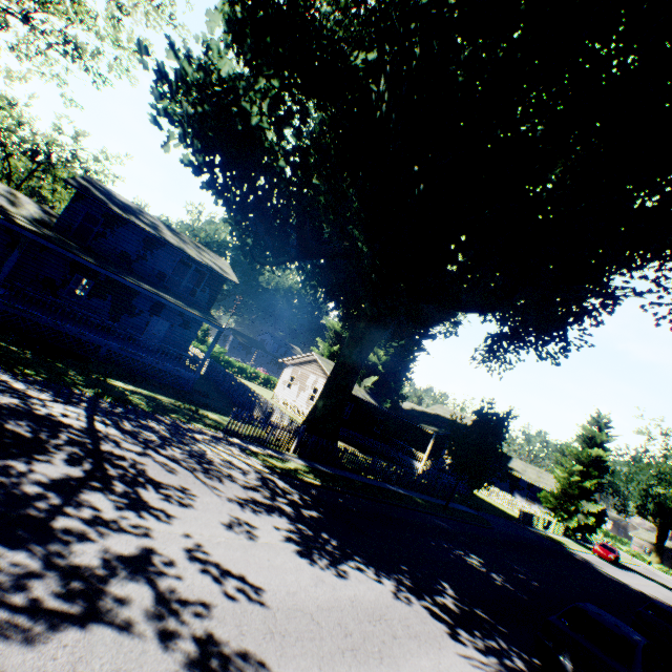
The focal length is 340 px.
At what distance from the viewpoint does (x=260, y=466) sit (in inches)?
518

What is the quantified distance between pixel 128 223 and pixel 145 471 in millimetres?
19277

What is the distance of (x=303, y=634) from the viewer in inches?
221

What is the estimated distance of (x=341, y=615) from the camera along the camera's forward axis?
21.5ft

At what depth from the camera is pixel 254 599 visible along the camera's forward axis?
5902 mm

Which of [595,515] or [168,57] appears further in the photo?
[595,515]

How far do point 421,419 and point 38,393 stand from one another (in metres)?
33.0

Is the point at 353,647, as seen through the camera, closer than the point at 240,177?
Yes

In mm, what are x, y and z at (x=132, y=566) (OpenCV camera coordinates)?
(-3243, 3679, 5363)

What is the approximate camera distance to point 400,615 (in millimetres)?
7520

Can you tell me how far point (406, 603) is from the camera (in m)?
8.21

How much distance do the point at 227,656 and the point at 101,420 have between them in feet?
27.0

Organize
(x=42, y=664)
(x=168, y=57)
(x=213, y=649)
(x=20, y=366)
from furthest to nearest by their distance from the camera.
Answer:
(x=168, y=57)
(x=20, y=366)
(x=213, y=649)
(x=42, y=664)

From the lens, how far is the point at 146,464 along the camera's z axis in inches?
351

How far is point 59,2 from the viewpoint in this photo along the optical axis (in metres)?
24.9

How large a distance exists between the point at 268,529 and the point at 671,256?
21.8m

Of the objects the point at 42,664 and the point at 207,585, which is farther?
the point at 207,585

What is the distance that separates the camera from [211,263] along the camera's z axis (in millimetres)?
25344

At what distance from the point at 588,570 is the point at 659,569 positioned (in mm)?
54969

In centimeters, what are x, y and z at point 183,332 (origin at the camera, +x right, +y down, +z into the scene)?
(-1120, -27, 2462)

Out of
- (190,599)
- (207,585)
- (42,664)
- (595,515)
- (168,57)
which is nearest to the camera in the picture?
(42,664)

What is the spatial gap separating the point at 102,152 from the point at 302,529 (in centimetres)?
6125

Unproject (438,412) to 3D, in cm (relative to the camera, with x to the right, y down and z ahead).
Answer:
(1750, 1301, 5744)
